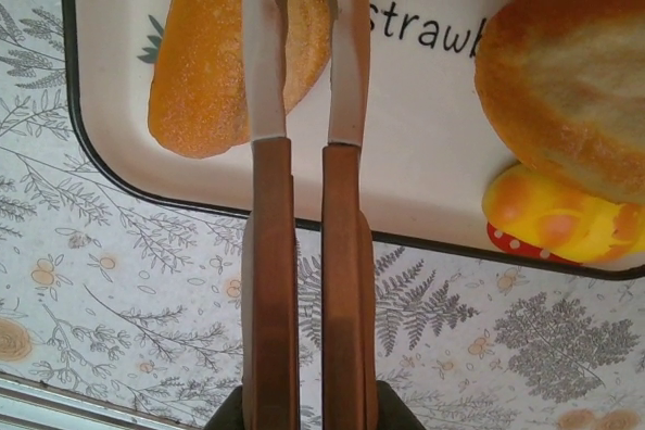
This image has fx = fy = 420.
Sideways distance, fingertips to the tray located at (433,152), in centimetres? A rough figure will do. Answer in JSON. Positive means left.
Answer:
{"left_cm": -7}
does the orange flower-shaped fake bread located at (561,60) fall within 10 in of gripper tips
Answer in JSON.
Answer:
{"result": true}
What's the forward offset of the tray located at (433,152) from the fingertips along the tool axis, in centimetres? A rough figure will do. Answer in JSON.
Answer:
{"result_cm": 16}
